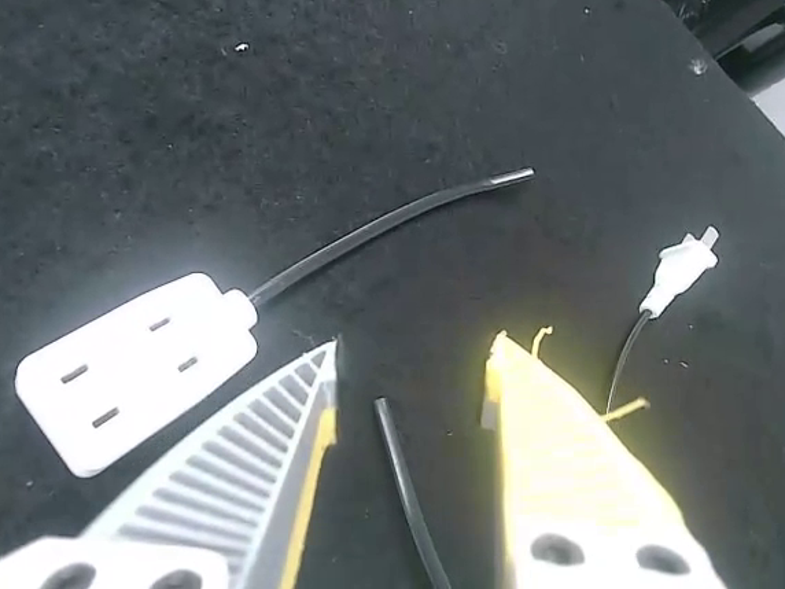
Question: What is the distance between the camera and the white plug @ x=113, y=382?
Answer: From the viewpoint of this photo, the white plug @ x=113, y=382 is 13.8 cm away.

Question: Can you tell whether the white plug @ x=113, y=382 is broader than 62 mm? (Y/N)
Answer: N.

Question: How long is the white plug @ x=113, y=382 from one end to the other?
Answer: The physical length of the white plug @ x=113, y=382 comes to roughly 5.4 cm.

